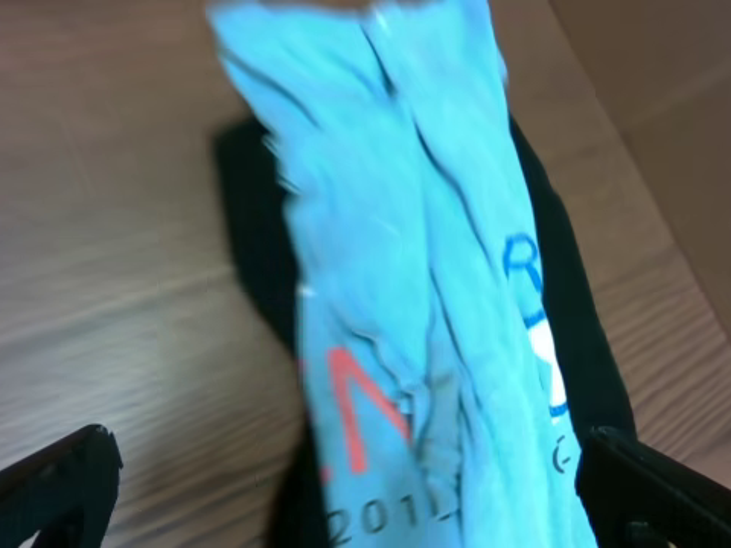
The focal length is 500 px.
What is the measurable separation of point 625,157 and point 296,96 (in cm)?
24.0

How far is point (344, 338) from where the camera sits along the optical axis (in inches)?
8.99

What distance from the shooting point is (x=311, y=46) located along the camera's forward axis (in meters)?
0.261

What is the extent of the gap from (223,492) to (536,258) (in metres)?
0.193

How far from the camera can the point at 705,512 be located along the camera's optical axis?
6.5cm

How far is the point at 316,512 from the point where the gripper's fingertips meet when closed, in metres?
0.142

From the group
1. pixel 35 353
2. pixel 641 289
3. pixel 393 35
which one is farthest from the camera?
pixel 641 289

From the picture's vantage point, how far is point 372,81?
264mm

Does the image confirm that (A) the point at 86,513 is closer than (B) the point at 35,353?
Yes

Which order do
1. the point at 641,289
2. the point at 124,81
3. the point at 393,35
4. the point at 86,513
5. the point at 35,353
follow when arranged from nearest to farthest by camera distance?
the point at 86,513 → the point at 35,353 → the point at 124,81 → the point at 393,35 → the point at 641,289

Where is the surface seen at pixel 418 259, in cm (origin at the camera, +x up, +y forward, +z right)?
(0.7, 24.3, 2.6)

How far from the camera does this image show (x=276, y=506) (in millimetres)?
219

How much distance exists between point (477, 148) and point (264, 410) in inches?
6.67

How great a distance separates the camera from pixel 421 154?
0.257 meters

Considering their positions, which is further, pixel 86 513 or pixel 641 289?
pixel 641 289

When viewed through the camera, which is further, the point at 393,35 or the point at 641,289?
the point at 641,289

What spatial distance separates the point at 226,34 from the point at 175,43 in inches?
1.11

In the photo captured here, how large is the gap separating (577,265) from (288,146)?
0.188 m

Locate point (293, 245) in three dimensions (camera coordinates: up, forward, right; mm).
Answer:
(13, 231, -34)

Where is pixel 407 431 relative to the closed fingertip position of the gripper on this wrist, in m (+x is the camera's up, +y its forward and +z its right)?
(-0.037, 0.130, 0.023)

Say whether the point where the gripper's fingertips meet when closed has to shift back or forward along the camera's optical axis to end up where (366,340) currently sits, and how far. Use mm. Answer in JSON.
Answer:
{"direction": "forward", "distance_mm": 134}

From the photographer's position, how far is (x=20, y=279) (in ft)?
0.682

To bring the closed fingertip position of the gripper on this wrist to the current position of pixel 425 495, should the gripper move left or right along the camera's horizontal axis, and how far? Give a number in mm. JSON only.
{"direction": "right", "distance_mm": 30}

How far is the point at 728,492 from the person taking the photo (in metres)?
0.068

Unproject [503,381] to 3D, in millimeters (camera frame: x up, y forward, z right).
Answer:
(-52, 242, 67)

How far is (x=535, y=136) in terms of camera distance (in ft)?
1.083

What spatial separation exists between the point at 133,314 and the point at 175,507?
3.38 inches
